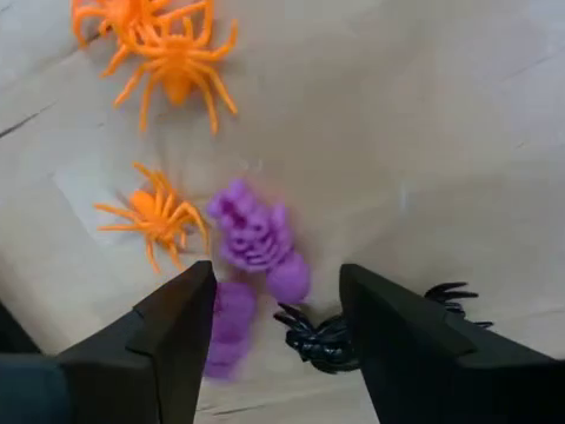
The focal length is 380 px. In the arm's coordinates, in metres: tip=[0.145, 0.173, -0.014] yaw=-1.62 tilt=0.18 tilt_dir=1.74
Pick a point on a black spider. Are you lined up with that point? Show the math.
Black spider: at (324, 339)
Where the gripper would land: (284, 281)
Error right in the image ≈ 0.013 m
Error up in the image ≈ -0.017 m
Image right, in the arm's axes = (cos(yaw), sin(yaw)) = (cos(-1.62), sin(-1.62)) = (-0.049, -0.999)
Image up, in the arm's axes = (-sin(yaw), cos(yaw)) = (0.999, -0.049)
Move = error right * image right + error up * image up = 0.013 * (-0.049, -0.999) + (-0.017) * (0.999, -0.049) = (-0.018, -0.012) m
Target = tip + move = (0.145, 0.173) + (-0.018, -0.012) = (0.127, 0.161) m
Length of the move = sqrt((-0.018)^2 + (-0.012)^2) = 0.022 m
Lined up (within 0.02 m)? 0.022 >= 0.02, so no
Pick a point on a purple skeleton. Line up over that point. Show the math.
Purple skeleton: at (257, 236)
Where the gripper would land: (284, 281)
Error right in the image ≈ -0.007 m
Error up in the image ≈ 0.017 m
Image right, in the arm's axes = (cos(yaw), sin(yaw)) = (cos(-1.62), sin(-1.62)) = (-0.049, -0.999)
Image up, in the arm's axes = (-sin(yaw), cos(yaw)) = (0.999, -0.049)
Move = error right * image right + error up * image up = -0.007 * (-0.049, -0.999) + 0.017 * (0.999, -0.049) = (0.017, 0.006) m
Target = tip + move = (0.145, 0.173) + (0.017, 0.006) = (0.162, 0.179) m
Length of the move = sqrt(0.017^2 + 0.006^2) = 0.018 m
Already lined up (within 0.02 m)? 0.018 < 0.02, so yes
